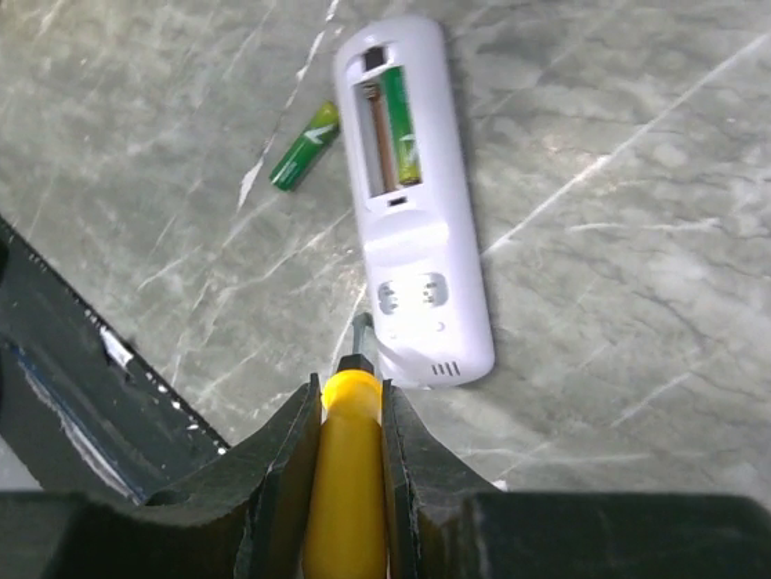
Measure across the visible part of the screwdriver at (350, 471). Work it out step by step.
True size: about 1.0 cm
Edge pixels: (315, 471), (382, 471)
Size in pixels = 382 - 315 = 67 px
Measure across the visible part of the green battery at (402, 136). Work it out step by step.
True size: about 4.5 cm
Edge pixels: (390, 69), (411, 183)
Size in pixels = sqrt((411 - 390)^2 + (183 - 69)^2) = 116 px
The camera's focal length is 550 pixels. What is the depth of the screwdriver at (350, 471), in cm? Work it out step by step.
Depth = focal length * true size / size in pixels = 550 * 1.0 / 67 = 8.2 cm
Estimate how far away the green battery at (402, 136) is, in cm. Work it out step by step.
Depth = focal length * true size / size in pixels = 550 * 4.5 / 116 = 21.3 cm
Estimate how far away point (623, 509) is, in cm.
3.4
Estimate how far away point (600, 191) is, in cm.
18.9
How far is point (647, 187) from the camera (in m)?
0.182
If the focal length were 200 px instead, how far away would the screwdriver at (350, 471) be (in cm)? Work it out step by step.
Depth = focal length * true size / size in pixels = 200 * 1.0 / 67 = 3.0 cm
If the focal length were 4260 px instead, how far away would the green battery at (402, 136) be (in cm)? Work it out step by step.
Depth = focal length * true size / size in pixels = 4260 * 4.5 / 116 = 165.3 cm
